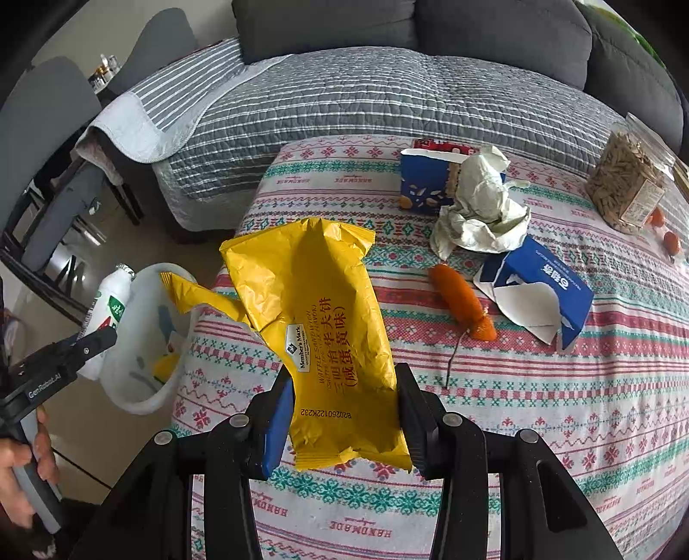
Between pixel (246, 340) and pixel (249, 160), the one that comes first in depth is pixel (246, 340).
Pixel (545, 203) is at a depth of 22.4 cm.
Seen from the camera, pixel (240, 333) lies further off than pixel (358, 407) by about 9.6 cm.
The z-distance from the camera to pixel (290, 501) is 14.0 cm.
